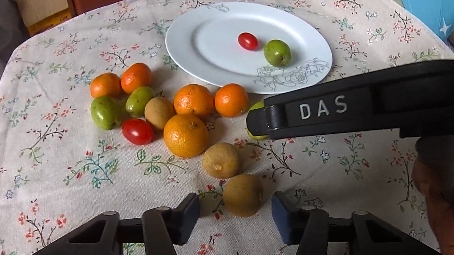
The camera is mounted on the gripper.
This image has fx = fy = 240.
> Which way would a fan aimed from the red cherry tomato @ column 138, row 131 at the kiwi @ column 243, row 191 push the air, left or right as seen by the camera?
A. left
B. right
B
> Which side of the frame should the arm head for if it wants to touch the green fruit @ column 105, row 110: right or left?
A. left
B. right
A
> Using column numbers that increase to the right, is the column of the red cherry tomato @ column 138, row 131 the smaller number compared with the kiwi?
A. yes
B. no
A
> To lose sight of the green fruit @ column 105, row 110 as quickly as possible by panning, which way should the camera go, left or right?
A. left
B. right
B
